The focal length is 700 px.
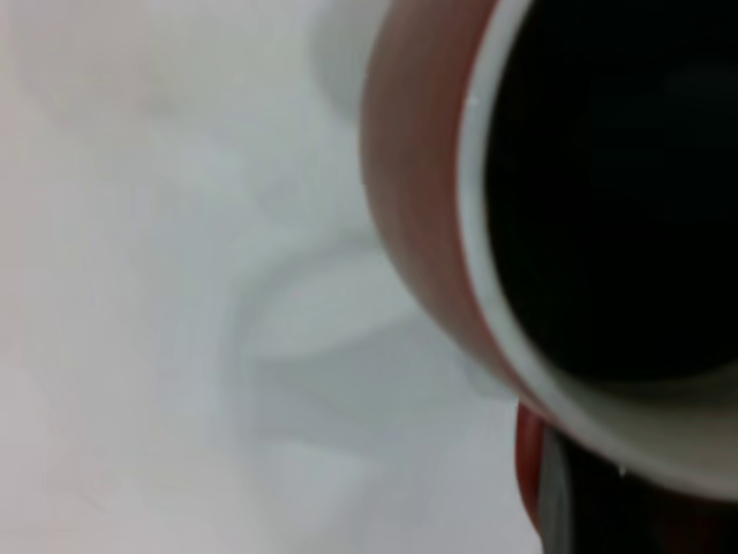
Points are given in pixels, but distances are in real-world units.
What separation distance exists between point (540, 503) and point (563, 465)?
0.062ft

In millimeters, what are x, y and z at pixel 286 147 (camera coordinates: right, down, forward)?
(-20, -36, 186)

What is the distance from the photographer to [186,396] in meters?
0.202

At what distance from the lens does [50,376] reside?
7.82 inches

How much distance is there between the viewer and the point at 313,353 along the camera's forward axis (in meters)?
0.201

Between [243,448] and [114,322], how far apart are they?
2.05 inches

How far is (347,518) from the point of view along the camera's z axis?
8.46 inches

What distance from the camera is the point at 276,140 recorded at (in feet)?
0.607

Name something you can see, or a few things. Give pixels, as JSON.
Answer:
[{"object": "cup", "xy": [421, 219]}]

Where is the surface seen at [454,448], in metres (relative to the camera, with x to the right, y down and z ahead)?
(0.028, 0.050, 0.211)

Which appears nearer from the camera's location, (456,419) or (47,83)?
(47,83)

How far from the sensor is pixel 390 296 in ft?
0.650

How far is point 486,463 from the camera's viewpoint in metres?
0.213

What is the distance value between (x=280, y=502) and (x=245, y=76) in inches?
4.86

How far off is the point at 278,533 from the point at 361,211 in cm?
10.2

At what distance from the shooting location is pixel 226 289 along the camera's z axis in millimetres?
195

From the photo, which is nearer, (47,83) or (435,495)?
(47,83)
